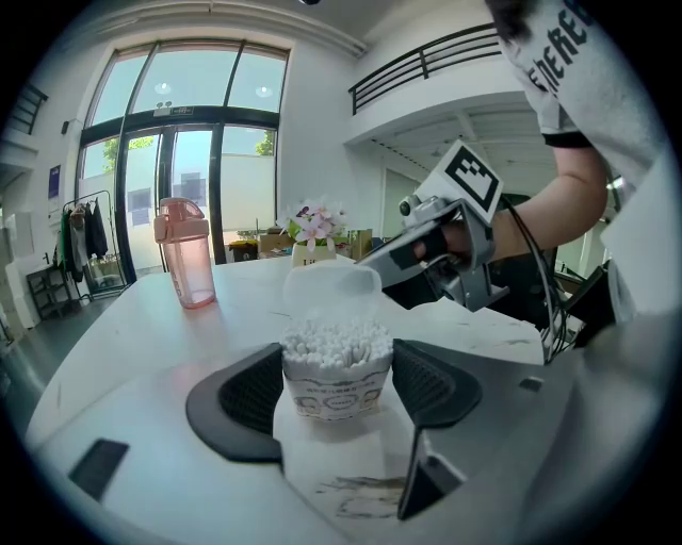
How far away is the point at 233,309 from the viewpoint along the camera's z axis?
9.88 inches

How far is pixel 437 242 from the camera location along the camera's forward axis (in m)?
0.127

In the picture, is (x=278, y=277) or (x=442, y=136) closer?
(x=278, y=277)

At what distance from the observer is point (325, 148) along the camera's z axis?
93.21 inches

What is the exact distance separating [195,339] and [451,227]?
0.334 m

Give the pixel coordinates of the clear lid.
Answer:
[331, 285]

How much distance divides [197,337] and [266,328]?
10.3 cm

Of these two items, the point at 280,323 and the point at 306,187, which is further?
the point at 306,187

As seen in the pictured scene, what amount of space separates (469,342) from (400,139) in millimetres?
3694

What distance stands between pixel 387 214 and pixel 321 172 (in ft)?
6.235

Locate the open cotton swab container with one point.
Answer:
(333,375)

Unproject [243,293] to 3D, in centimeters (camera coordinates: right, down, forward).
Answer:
(-19.9, 5.3, 30.6)

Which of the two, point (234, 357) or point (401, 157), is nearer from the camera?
point (234, 357)

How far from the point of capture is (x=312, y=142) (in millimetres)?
2223

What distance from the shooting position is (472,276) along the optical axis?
0.407 ft

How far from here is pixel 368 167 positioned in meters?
2.945

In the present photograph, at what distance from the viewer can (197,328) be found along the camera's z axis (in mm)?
190

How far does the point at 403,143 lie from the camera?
267.1 cm

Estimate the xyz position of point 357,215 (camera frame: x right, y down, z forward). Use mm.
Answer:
(373, -1054, 3126)
